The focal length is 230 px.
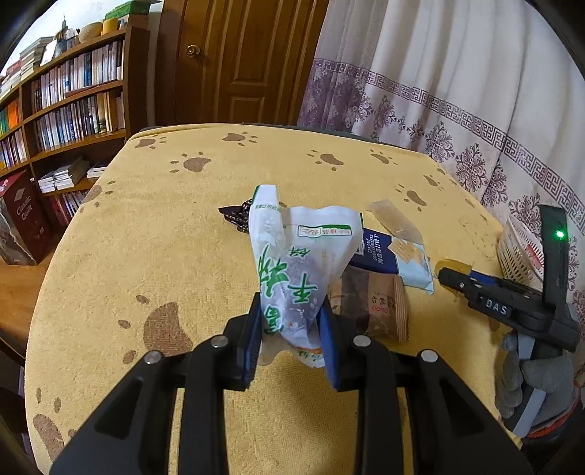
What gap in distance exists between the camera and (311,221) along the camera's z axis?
12.5 cm

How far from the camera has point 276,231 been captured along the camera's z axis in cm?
11.4

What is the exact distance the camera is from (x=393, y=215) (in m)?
0.248

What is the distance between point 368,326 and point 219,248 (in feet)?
0.462

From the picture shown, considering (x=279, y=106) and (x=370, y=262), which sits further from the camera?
(x=279, y=106)

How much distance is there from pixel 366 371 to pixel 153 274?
17.1cm

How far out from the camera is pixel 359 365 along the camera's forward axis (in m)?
0.067

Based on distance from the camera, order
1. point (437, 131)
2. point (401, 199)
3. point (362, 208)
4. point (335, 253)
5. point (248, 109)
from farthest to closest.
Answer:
point (248, 109), point (437, 131), point (401, 199), point (362, 208), point (335, 253)

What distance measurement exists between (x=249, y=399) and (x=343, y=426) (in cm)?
6.6

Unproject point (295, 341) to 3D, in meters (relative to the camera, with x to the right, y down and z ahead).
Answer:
(0.002, 0.045, 0.095)

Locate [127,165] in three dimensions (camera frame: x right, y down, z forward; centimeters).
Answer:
(-24.9, -11.5, 26.1)

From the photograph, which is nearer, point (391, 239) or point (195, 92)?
point (391, 239)

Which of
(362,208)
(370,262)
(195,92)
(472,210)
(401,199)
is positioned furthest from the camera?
(195,92)

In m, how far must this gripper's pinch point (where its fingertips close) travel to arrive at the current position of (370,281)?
0.079

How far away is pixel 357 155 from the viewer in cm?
41.2

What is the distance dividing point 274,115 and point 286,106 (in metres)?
0.088

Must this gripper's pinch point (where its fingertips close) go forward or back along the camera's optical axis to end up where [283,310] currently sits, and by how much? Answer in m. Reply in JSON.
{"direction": "back", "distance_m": 0.034}

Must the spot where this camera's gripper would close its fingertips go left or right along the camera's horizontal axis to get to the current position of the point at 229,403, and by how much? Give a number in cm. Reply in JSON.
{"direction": "left", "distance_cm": 3.8}

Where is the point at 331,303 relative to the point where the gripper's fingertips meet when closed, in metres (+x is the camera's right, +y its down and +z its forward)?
(0.031, 0.012, 0.034)

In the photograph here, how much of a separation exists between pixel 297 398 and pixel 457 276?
18.8 cm

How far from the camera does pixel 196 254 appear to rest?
18.4 centimetres

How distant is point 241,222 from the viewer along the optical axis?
0.203 metres

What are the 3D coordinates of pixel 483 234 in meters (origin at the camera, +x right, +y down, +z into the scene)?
(0.386, -0.013, 0.328)

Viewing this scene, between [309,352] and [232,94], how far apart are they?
1.230 m

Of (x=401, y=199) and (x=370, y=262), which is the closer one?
(x=370, y=262)

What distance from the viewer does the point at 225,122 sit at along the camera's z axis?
106.8 centimetres

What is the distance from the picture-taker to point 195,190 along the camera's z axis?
0.245 m
